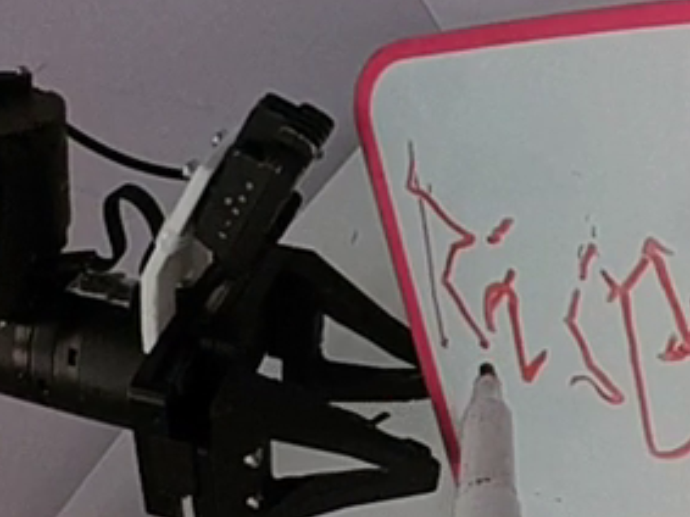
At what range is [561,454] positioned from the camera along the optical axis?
0.255 m

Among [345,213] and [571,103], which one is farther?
[345,213]

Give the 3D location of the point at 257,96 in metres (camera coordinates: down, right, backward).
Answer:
(-0.144, -0.080, -0.743)

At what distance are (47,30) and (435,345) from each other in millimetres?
482

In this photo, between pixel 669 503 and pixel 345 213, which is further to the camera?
pixel 345 213

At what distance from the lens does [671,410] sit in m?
0.218

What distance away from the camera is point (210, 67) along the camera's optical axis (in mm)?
711

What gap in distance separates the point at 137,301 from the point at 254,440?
0.068 meters

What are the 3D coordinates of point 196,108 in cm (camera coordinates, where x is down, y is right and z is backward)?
(-12.8, -13.0, -71.2)

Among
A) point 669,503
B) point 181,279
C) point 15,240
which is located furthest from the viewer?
point 15,240

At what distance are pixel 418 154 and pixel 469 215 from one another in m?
0.024

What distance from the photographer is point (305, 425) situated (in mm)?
271

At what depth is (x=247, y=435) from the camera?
0.889 feet

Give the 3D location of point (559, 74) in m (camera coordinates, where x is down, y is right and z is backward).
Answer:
(-0.046, 0.052, -0.199)

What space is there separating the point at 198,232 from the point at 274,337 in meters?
0.077

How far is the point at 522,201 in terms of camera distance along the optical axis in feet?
0.740

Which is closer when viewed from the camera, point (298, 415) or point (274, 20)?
point (298, 415)

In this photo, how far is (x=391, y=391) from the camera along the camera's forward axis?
335 mm

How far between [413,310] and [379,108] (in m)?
0.068

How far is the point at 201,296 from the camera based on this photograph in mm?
271

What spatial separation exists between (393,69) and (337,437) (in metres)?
0.119

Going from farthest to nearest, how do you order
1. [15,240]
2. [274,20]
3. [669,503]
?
1. [274,20]
2. [15,240]
3. [669,503]

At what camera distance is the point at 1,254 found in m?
0.291
